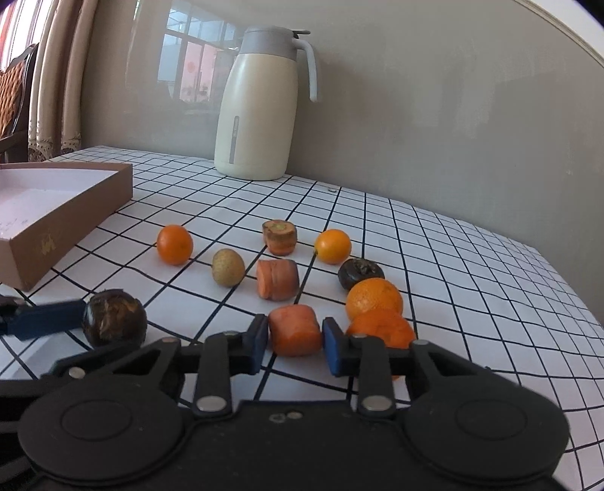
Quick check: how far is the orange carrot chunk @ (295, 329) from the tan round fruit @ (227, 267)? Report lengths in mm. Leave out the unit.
86

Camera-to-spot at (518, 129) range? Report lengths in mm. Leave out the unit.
396

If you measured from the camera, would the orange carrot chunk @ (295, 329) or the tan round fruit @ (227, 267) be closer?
orange carrot chunk

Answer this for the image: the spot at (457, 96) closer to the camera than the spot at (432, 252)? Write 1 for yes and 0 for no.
0

